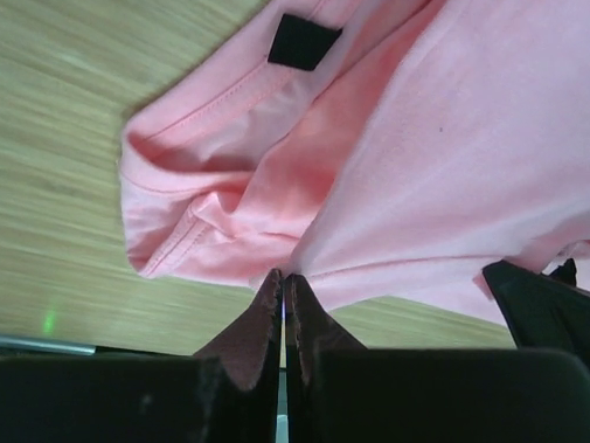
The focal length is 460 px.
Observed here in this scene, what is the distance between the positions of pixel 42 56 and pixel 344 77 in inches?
3.91

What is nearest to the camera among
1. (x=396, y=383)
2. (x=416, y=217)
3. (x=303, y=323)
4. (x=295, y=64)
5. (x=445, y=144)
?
(x=396, y=383)

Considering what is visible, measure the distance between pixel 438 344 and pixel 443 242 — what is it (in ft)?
0.73

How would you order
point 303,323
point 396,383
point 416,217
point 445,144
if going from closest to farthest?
point 396,383, point 303,323, point 445,144, point 416,217

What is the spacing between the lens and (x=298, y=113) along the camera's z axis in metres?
0.17

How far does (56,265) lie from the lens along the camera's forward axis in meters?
0.23

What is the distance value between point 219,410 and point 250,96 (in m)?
0.14

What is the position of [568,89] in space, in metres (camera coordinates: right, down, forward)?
(0.106, -0.051, 0.177)

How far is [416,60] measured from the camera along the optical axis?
156 mm

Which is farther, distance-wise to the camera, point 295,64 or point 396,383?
point 295,64

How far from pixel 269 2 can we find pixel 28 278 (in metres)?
0.19

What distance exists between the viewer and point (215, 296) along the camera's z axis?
282 millimetres

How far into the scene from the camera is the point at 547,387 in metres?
0.03

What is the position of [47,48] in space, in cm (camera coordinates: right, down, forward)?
(-7.7, -5.4, 14.2)

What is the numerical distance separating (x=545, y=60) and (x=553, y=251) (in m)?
0.12

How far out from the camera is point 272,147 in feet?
0.60

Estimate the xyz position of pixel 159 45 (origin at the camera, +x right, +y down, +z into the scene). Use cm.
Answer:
(-4.3, -5.6, 14.6)

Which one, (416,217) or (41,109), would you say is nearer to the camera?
(41,109)

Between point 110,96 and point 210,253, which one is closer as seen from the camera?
point 110,96

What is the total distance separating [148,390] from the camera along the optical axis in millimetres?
32

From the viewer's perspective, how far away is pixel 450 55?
0.16 m

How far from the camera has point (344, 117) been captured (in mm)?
176

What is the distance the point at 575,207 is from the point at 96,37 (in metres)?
0.23
